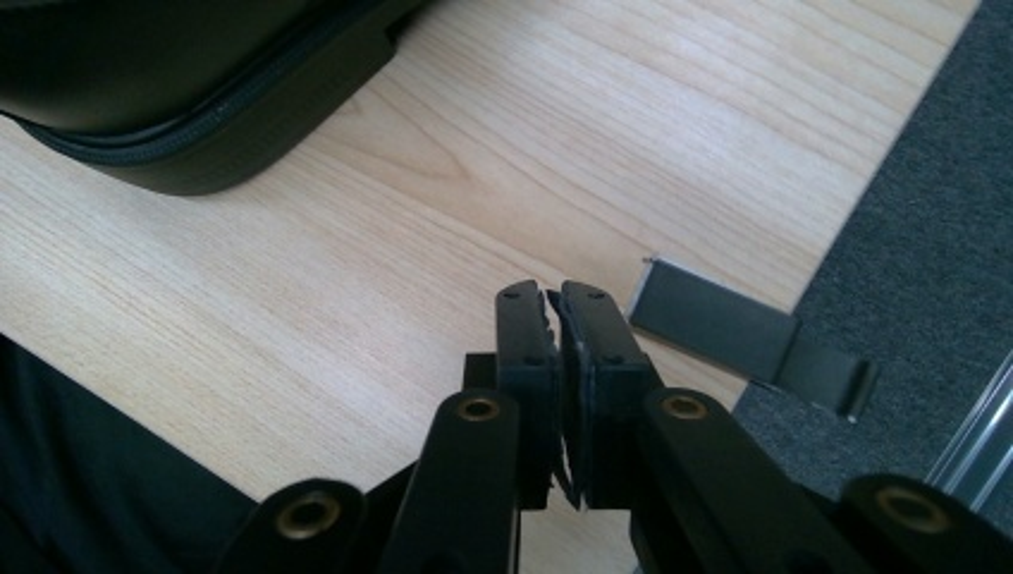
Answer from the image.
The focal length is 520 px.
Which side of the image has the dark metal bracket in it, right or left?
1: left 2: right
Answer: 2
Going straight to the dark metal bracket from the shoe sole, does the wrist move toward the image's left or right side?
1: right 2: left
Answer: 1
